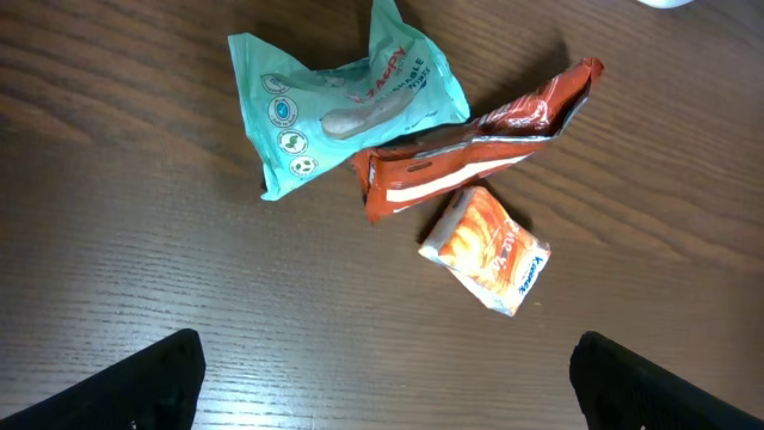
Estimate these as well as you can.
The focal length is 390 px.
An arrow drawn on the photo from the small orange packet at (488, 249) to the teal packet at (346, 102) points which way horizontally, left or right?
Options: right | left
left
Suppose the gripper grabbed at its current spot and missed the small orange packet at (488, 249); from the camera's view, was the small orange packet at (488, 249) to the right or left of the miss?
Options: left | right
right
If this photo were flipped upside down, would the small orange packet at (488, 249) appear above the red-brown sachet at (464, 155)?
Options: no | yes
yes
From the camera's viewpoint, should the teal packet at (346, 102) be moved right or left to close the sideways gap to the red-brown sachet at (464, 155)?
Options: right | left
right
